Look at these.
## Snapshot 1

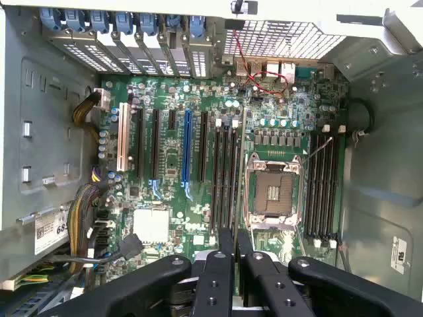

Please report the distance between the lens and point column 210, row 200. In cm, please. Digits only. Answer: 34.0
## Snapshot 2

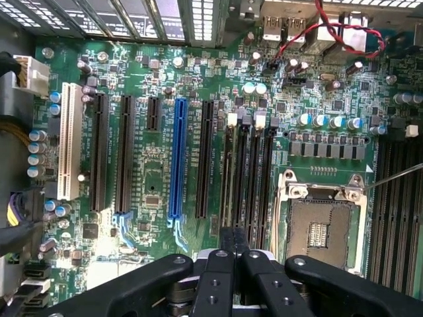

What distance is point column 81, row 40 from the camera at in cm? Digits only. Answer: 19.6
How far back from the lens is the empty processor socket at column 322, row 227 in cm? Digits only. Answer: 20.8
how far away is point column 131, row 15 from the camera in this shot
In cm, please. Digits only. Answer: 16.7
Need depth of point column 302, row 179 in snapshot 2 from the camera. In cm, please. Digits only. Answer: 20.7
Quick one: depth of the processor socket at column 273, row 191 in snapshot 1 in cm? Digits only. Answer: 34.0
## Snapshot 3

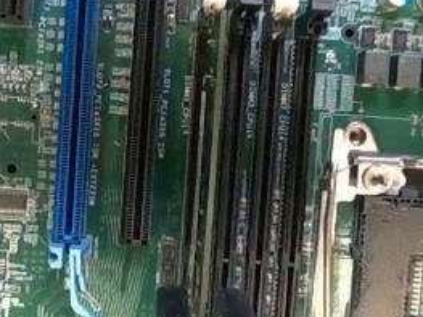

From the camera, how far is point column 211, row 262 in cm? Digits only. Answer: 19.8
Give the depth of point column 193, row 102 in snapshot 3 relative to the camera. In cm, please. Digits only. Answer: 19.4
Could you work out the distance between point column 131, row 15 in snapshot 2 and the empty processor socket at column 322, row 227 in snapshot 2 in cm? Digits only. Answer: 20.8
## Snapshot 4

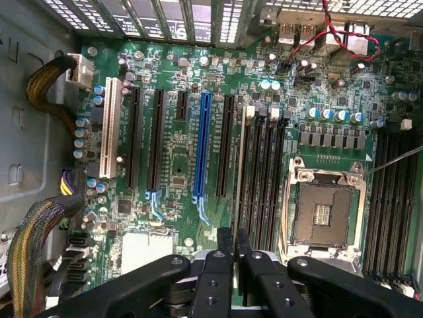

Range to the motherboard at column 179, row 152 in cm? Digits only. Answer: 23.4
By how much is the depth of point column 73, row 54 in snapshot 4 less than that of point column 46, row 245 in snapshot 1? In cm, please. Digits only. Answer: 4.6
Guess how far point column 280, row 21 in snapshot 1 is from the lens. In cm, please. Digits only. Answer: 21.4
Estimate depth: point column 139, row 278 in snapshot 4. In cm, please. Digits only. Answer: 8.9
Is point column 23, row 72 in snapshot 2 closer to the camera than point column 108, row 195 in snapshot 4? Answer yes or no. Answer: yes
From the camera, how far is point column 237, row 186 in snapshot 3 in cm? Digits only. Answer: 19.7
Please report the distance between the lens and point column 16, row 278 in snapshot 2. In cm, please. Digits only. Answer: 19.5
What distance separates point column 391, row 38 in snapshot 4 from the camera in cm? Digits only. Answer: 22.3
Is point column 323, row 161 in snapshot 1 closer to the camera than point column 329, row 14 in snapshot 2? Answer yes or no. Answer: no
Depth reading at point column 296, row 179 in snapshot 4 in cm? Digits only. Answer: 23.4
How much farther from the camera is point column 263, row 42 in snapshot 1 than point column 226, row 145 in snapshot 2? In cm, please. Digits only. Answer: 5.6
